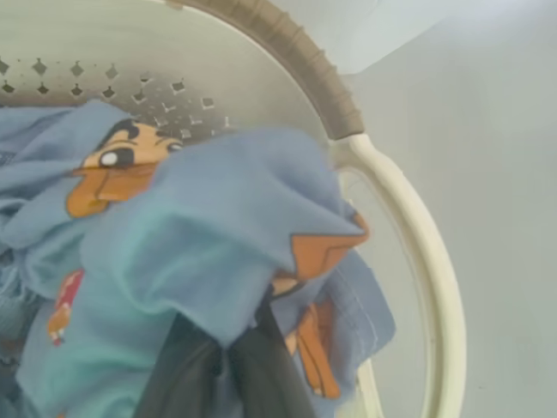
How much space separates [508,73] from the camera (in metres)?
0.455

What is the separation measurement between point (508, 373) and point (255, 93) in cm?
34.7

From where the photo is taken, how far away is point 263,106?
0.165 metres

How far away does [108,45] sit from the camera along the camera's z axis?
5.82 inches

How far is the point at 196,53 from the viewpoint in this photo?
155 mm

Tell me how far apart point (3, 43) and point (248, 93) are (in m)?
0.088

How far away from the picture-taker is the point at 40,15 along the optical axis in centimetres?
12.9

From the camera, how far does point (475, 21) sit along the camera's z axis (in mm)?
450

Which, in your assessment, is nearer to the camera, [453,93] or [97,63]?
[97,63]

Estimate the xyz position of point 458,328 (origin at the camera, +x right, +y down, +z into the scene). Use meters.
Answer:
(0.051, 0.034, 0.122)

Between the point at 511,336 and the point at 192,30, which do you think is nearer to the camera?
the point at 192,30

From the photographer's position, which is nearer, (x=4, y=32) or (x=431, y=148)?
(x=4, y=32)

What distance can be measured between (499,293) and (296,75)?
32.7cm

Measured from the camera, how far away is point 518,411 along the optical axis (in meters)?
0.366

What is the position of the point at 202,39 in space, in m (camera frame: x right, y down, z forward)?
(-0.027, -0.060, 0.149)

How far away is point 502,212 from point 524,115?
11.7 cm

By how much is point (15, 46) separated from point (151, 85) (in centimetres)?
5.0

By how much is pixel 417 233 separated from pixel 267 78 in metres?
0.077

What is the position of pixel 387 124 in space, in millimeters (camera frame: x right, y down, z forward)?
(92, -72, 373)

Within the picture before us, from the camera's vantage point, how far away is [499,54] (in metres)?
0.456

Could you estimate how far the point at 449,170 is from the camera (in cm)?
39.2
